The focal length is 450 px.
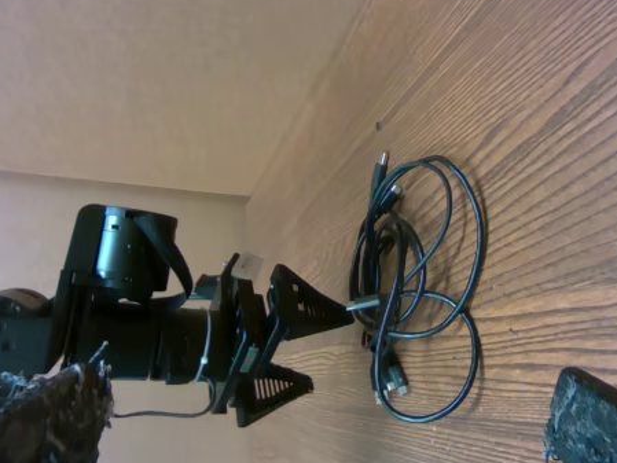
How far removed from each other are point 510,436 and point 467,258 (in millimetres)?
121

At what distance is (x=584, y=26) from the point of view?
23.7 centimetres

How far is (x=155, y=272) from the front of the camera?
33.9 cm

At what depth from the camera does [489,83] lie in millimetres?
308

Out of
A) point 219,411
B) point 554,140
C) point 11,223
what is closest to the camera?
point 554,140

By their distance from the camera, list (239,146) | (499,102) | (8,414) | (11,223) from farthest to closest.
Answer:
(11,223)
(239,146)
(499,102)
(8,414)

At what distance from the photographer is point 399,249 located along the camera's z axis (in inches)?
15.64

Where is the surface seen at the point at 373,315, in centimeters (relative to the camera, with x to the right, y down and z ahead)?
(6.2, 7.9, 42.1)

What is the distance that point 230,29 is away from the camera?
55.8 centimetres

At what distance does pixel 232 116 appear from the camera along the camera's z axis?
74.3cm

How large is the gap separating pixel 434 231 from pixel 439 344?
92 millimetres

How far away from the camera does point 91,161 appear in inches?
35.16

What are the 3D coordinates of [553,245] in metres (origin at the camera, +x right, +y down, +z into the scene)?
(0.145, 0.008, 0.254)

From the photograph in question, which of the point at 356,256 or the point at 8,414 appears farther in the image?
the point at 356,256

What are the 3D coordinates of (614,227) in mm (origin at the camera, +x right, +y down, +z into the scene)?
(158, -2, 218)

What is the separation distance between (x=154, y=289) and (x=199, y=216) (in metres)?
0.786

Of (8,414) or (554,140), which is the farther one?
(554,140)

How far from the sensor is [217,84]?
0.665 meters

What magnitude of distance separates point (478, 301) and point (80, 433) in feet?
0.924

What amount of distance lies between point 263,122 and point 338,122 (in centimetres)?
23.7

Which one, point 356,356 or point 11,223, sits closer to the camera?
point 356,356

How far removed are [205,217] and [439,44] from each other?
0.835 m

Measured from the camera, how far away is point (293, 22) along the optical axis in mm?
548
